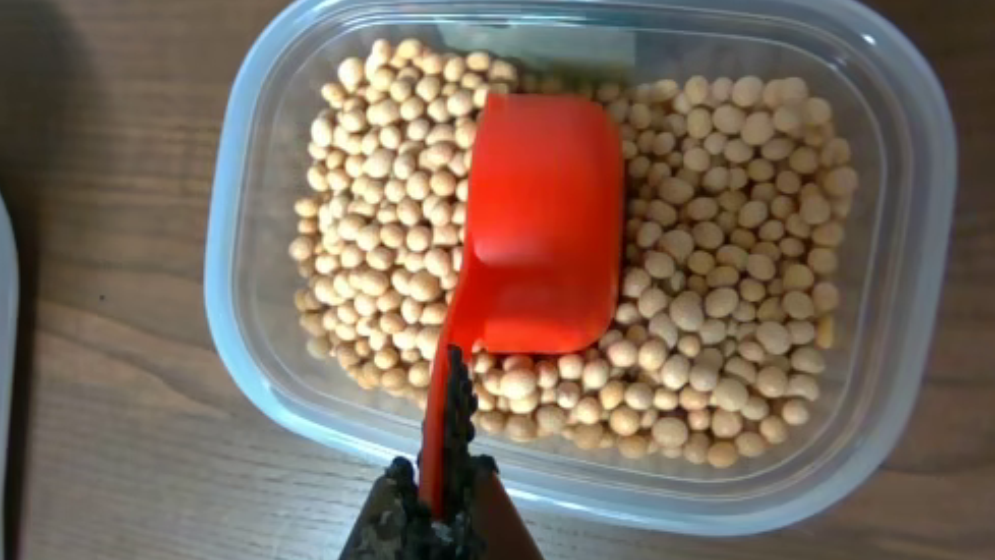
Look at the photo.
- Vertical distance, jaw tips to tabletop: 13.0 centimetres.
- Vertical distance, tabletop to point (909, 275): 7.1 centimetres.
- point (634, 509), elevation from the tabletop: 7.3 centimetres.
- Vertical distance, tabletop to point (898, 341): 7.2 centimetres.
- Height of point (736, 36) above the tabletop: 6.3 centimetres.
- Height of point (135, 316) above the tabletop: 0.0 centimetres.
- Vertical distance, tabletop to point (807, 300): 5.5 centimetres.
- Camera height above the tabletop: 22.0 centimetres.
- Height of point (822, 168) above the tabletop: 5.0 centimetres.
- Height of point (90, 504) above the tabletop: 0.0 centimetres.
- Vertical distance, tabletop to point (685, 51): 5.7 centimetres.
